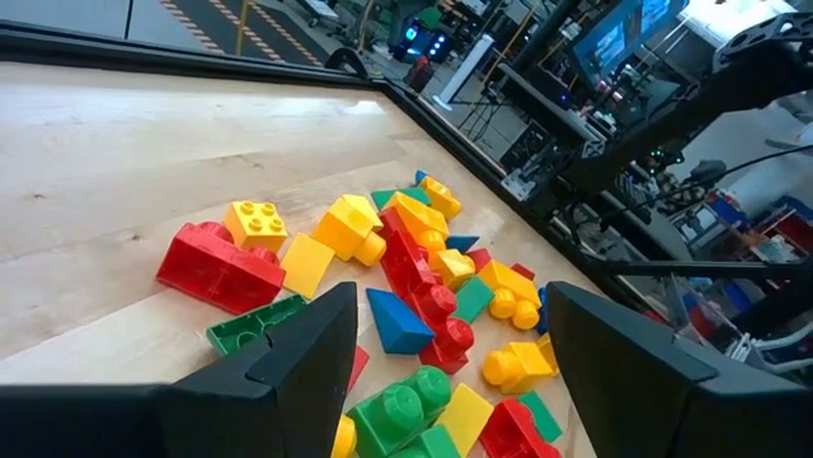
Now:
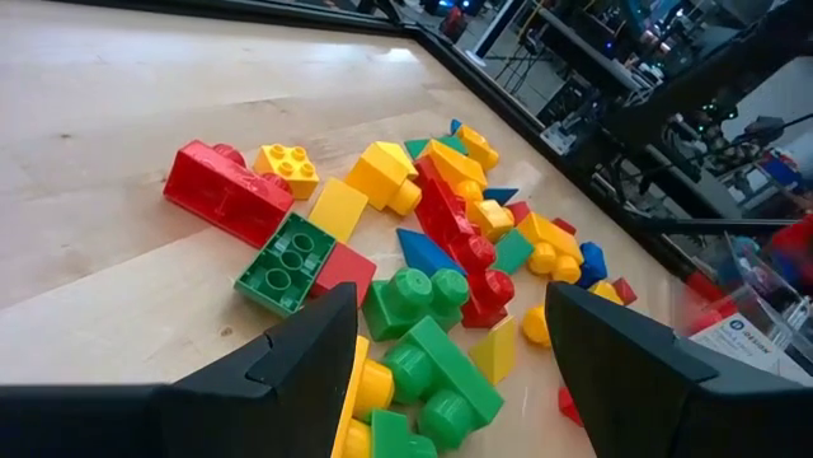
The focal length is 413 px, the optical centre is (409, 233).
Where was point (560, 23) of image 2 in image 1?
[518, 76]
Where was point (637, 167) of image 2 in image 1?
[594, 210]
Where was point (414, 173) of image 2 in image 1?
[379, 225]
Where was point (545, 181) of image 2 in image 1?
[506, 226]
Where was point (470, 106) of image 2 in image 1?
[434, 155]
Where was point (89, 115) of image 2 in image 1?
[62, 174]
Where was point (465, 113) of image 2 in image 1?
[429, 162]
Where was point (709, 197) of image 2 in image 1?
[660, 239]
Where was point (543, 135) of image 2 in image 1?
[503, 182]
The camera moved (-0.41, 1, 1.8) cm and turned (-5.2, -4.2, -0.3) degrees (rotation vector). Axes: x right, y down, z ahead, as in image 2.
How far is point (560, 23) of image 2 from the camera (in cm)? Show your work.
Same point in image 1: (518, 76)
Lens distortion: small
Without the rotation = (518, 76) rotated by (5.2, 4.2, 0.3) degrees = (557, 28)
Disparity in y = 28 - 23 = 5 px, too small to triangulate
Estimated depth ~ 116.4 cm
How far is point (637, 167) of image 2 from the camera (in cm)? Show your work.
Same point in image 1: (594, 210)
Lens distortion: small
Without the rotation = (594, 210) rotated by (5.2, 4.2, 0.3) degrees = (634, 172)
Disparity in y = 172 - 167 = 5 px, too small to triangulate
Estimated depth ~ 110.1 cm
